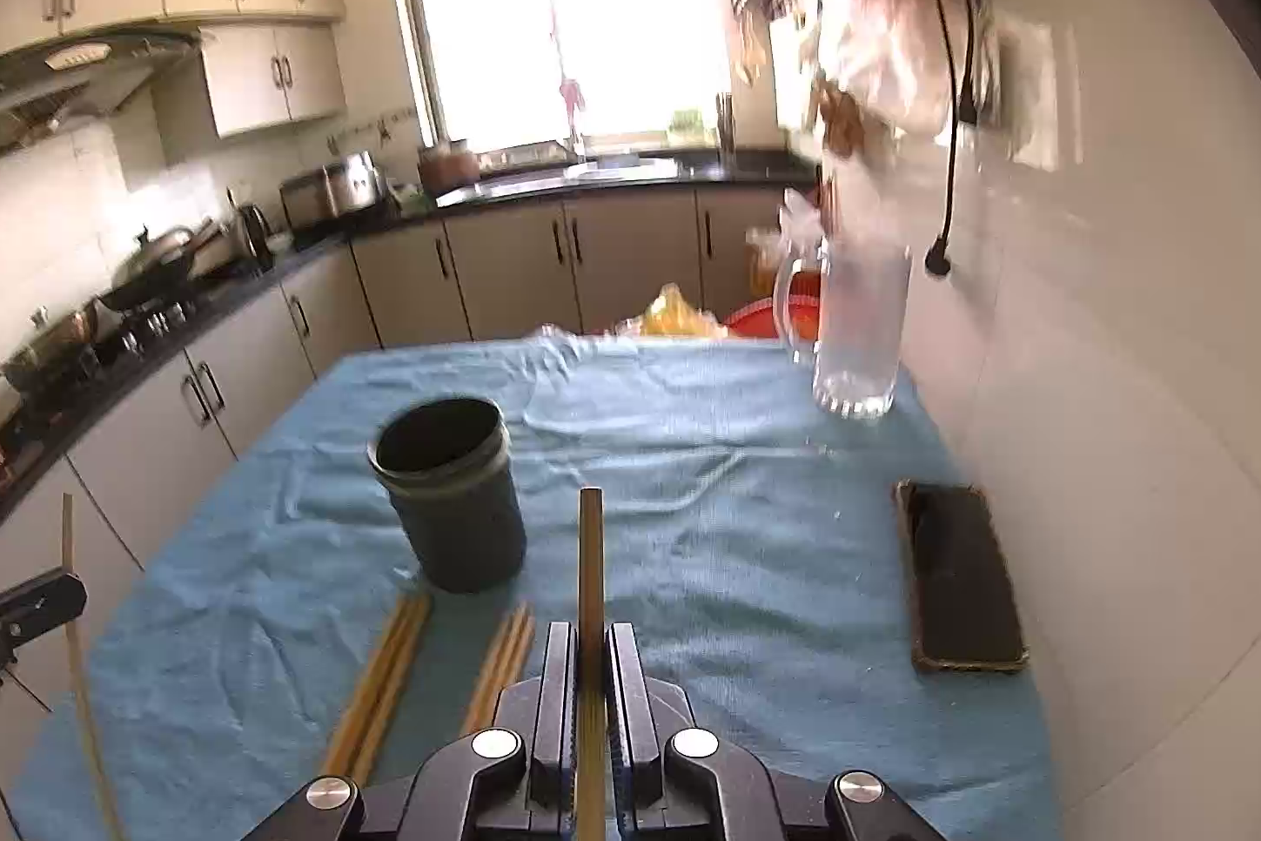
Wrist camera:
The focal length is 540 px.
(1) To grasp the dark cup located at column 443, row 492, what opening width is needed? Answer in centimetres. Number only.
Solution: 7.2
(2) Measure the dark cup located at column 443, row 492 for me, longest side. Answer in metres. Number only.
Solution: 0.123
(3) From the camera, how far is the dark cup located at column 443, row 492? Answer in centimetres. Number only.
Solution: 28.0
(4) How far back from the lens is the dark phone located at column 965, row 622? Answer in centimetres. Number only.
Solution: 25.0
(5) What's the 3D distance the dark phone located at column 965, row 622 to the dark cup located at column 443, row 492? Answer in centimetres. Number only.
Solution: 31.2
